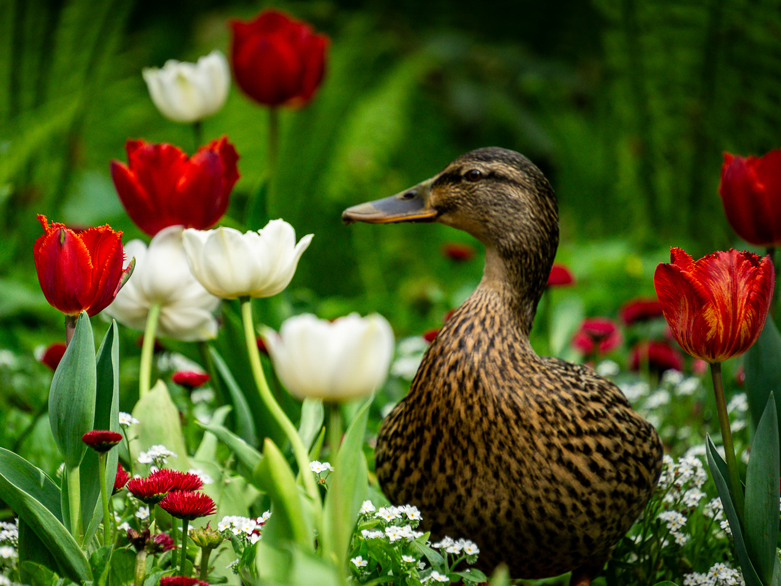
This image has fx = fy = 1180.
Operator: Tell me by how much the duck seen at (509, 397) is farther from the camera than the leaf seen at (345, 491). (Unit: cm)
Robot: 8.4 cm
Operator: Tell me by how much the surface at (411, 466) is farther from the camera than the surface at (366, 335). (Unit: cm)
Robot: 17.7 cm
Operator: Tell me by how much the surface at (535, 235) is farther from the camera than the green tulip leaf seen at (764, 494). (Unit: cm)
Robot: 10.4 cm
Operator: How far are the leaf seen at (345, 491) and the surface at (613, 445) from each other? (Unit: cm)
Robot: 17.3 cm
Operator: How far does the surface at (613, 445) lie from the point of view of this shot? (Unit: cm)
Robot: 62.8 cm
